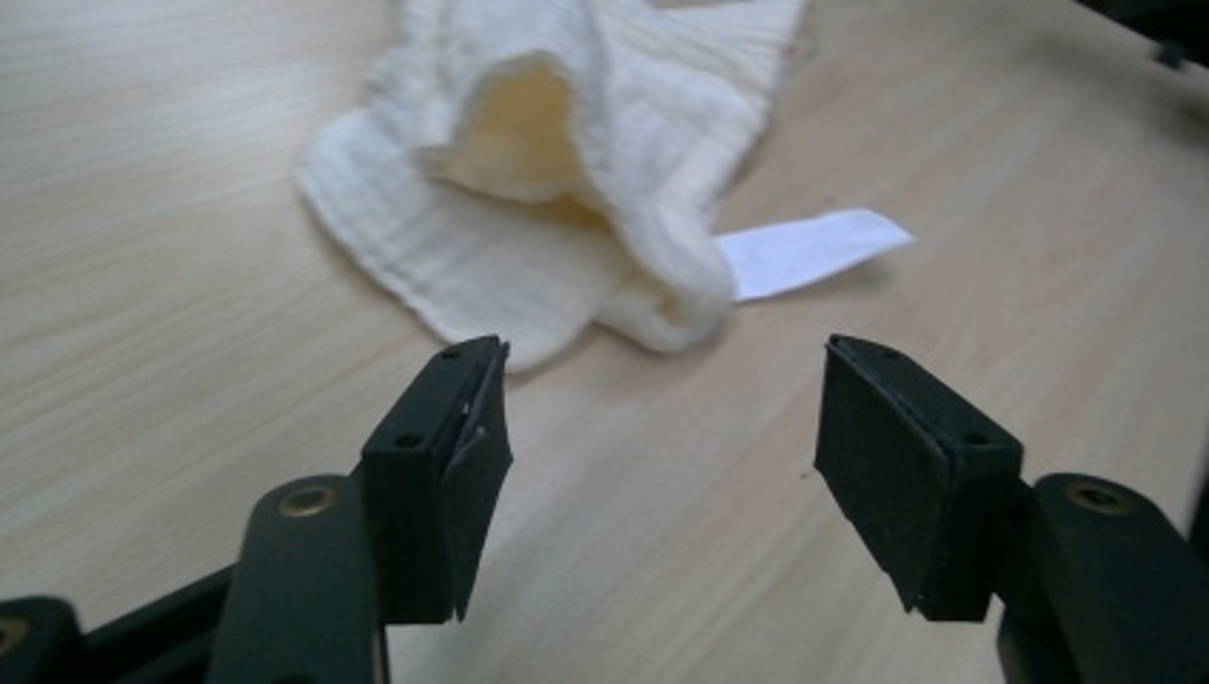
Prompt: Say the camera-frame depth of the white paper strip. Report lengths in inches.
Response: 8.1

